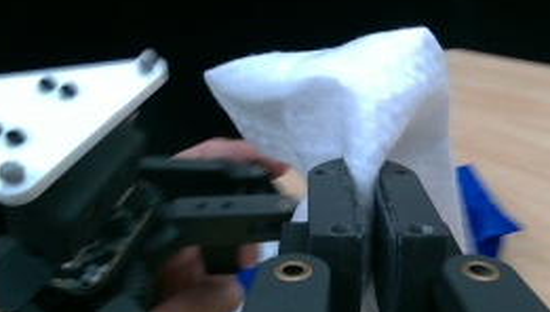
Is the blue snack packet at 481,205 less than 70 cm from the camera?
Yes
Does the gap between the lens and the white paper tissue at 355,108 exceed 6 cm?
Yes
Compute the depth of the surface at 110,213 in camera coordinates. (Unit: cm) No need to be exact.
16 cm
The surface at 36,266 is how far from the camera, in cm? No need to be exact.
15 cm
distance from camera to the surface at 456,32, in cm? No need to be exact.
138 cm
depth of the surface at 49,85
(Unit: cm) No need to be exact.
13 cm
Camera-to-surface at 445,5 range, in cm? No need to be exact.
137 cm
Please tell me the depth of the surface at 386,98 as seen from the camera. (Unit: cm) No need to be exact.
11 cm
